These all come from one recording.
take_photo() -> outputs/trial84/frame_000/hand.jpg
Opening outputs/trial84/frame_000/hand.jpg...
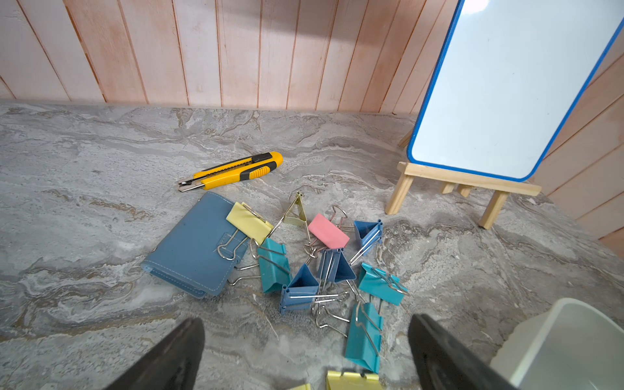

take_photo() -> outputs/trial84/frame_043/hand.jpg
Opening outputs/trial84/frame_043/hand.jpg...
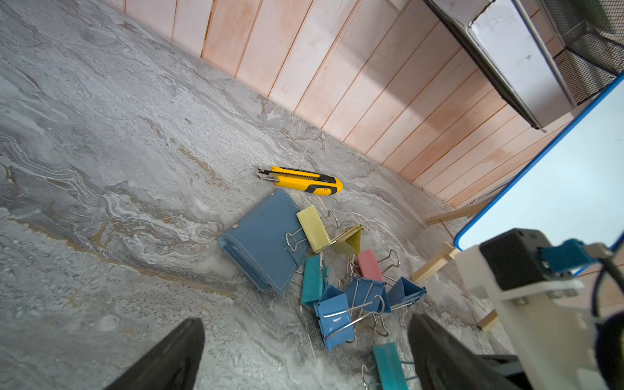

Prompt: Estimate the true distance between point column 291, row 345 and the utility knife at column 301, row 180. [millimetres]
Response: 190

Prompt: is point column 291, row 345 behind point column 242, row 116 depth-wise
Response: no

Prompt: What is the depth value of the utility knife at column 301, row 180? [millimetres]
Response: 317

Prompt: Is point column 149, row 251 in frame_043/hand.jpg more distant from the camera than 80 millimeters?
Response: yes

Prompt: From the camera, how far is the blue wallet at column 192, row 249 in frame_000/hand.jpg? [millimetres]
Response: 224

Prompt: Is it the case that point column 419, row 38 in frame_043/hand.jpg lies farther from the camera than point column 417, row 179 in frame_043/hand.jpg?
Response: no

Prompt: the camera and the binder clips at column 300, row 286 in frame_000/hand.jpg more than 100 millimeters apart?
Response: yes

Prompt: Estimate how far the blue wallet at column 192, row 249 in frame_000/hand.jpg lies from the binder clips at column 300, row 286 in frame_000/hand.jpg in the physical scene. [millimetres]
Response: 118

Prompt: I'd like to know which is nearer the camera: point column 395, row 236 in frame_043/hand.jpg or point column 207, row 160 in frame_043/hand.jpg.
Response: point column 207, row 160 in frame_043/hand.jpg

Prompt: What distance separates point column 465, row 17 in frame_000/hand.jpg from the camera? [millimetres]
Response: 237

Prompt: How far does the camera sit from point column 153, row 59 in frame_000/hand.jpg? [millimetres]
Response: 380

